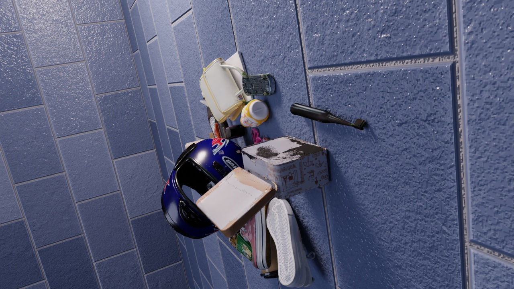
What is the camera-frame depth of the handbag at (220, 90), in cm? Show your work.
Opposite edges: (221, 58), (221, 122)
Actual size across the line of sight ≈ 18.3 cm
Size in the image = 122 - 58 = 64 px
Focal length ≈ 370 px
Depth = focal length * actual size / size in the image = 370 * 18.3 / 64 = 105.8 cm
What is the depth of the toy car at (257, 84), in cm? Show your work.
Opposite edges: (242, 86), (276, 83)
Actual size across the line of sight ≈ 8.4 cm
Size in the image = sqrt((276 - 242)^2 + (86 - 83)^2) = 34 px
Depth = focal length * actual size / size in the image = 370 * 8.4 / 34 = 91.4 cm
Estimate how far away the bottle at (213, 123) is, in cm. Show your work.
Opposite edges: (207, 105), (216, 137)
Actual size across the line of sight ≈ 11.5 cm
Size in the image = sqrt((216 - 207)^2 + (137 - 105)^2) = 33 px
Depth = focal length * actual size / size in the image = 370 * 11.5 / 33 = 128.9 cm
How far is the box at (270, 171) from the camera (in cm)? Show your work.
Opposite edges: (202, 212), (322, 146)
Actual size across the line of sight ≈ 28.9 cm
Size in the image = sqrt((322 - 202)^2 + (212 - 146)^2) = 137 px
Depth = focal length * actual size / size in the image = 370 * 28.9 / 137 = 78.1 cm
